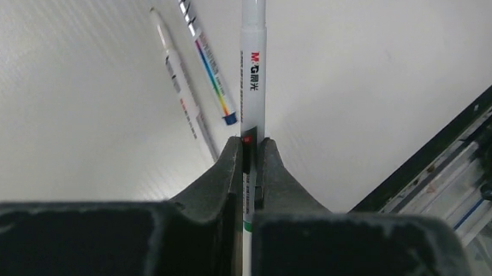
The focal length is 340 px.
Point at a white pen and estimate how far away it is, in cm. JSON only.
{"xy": [172, 61], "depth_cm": 22.4}
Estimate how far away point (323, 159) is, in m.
0.278
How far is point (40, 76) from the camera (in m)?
0.199
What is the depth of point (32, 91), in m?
0.198
